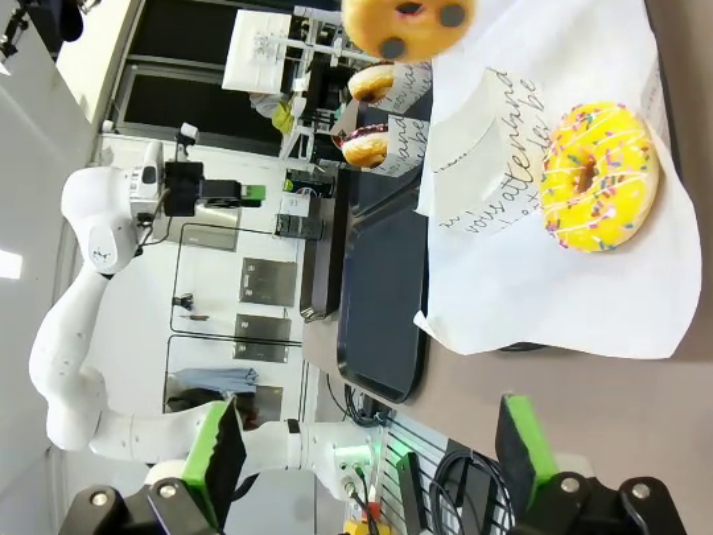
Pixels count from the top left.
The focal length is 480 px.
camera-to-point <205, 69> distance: 272 cm
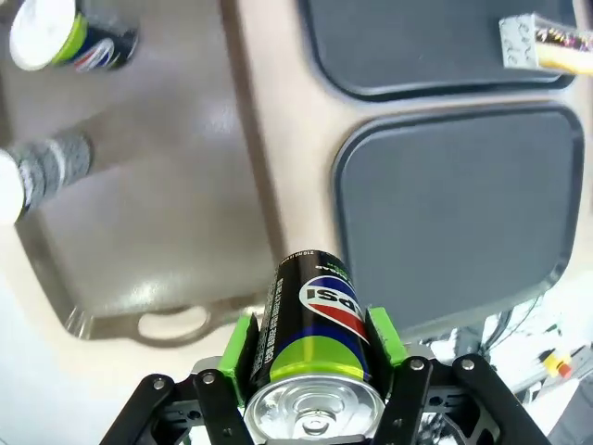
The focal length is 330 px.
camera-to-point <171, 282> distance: 34 cm
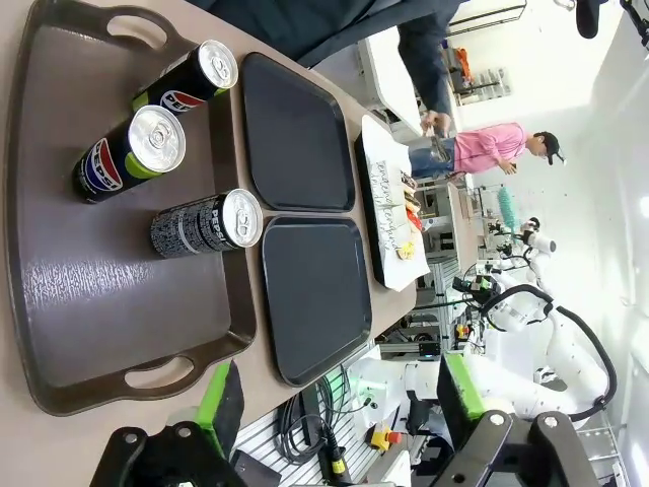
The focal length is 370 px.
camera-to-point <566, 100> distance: 320 cm
